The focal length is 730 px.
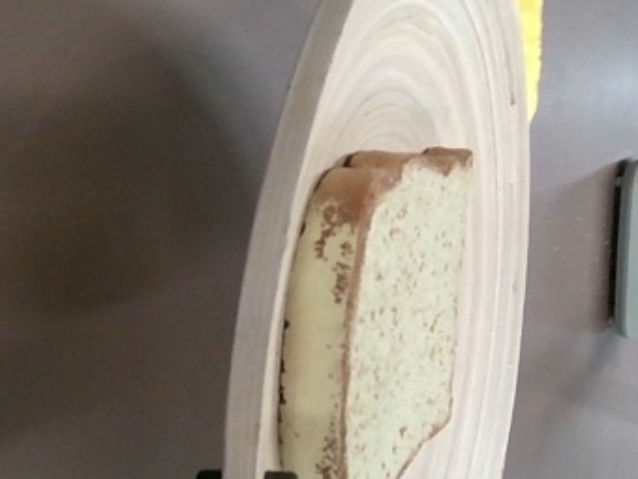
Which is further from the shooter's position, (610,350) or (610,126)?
(610,350)

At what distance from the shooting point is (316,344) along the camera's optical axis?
187 millimetres

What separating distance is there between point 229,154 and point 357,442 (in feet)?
0.621

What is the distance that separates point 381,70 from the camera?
23.5cm

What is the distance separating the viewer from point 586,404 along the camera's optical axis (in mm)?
956

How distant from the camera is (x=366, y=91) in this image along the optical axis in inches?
9.01

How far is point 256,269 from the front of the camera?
153mm

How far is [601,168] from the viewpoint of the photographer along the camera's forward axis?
93.8cm

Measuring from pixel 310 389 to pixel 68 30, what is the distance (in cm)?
17.2

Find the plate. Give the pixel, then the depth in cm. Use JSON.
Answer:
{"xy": [406, 53], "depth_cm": 24.8}

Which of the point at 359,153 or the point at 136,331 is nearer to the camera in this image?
the point at 359,153

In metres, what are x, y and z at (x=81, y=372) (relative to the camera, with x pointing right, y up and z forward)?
(-0.095, -0.053, 0.285)

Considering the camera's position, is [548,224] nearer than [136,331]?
No

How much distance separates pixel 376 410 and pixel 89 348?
13.4cm

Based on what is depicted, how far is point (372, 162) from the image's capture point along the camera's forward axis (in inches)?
8.36

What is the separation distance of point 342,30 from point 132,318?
7.16 inches

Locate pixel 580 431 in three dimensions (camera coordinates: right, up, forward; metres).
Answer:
(0.339, -0.249, 0.947)

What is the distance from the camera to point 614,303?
1040 mm
